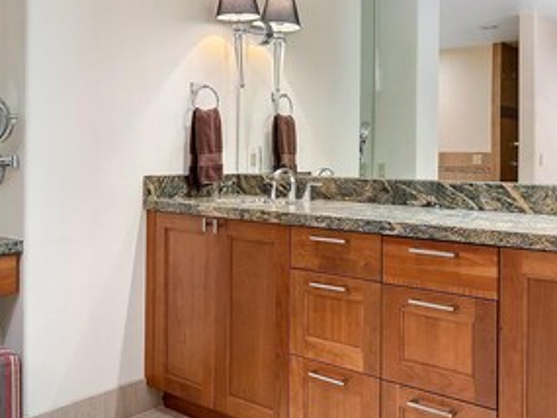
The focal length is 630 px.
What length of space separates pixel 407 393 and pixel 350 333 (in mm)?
269

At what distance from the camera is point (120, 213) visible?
274 centimetres

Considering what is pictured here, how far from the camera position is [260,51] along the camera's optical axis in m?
3.17

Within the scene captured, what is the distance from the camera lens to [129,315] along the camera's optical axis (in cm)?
282

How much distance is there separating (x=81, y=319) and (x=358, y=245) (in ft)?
4.08

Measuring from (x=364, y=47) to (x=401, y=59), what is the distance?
220 millimetres

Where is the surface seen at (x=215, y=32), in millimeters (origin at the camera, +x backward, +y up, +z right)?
(-3052, 872, -303)

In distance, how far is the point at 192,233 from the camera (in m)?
2.65

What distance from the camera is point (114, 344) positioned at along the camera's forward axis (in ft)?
9.08

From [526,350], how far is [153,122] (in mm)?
1829

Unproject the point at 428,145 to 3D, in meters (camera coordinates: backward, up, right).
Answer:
(-2.56, 0.27, 0.63)

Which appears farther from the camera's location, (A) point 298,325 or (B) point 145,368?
(B) point 145,368

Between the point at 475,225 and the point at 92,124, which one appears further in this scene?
the point at 92,124

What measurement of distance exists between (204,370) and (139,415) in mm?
445

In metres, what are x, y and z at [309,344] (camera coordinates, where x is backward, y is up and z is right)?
(-2.25, -0.48, 0.12)

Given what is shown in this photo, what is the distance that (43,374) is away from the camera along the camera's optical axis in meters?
2.53

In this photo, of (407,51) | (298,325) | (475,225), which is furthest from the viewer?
(407,51)

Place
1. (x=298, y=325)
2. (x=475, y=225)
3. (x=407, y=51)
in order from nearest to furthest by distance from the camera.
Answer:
1. (x=475, y=225)
2. (x=298, y=325)
3. (x=407, y=51)

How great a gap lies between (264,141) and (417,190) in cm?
95

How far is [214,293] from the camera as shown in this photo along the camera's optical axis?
2564mm

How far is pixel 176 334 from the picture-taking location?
2751 mm

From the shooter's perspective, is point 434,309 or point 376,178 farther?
point 376,178

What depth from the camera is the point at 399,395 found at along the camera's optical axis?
6.58ft
